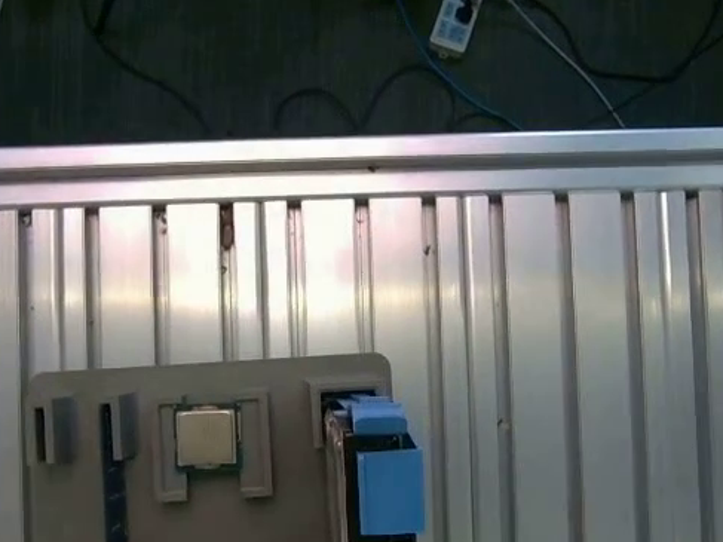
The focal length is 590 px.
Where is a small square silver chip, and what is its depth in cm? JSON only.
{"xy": [207, 432], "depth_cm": 32.2}
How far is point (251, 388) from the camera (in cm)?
33.4
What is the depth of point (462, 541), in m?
0.34
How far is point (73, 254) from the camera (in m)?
0.35
